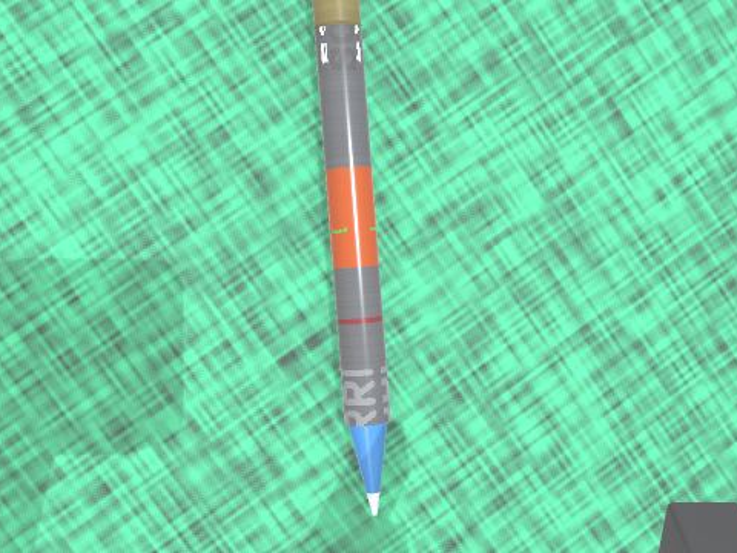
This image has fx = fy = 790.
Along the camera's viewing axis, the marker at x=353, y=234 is 19 cm out.
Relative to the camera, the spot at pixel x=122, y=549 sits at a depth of 20 cm.
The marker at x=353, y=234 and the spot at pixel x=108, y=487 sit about 9 cm from each other.
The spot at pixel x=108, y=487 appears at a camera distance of 20 cm.
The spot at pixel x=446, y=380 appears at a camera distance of 21 cm.
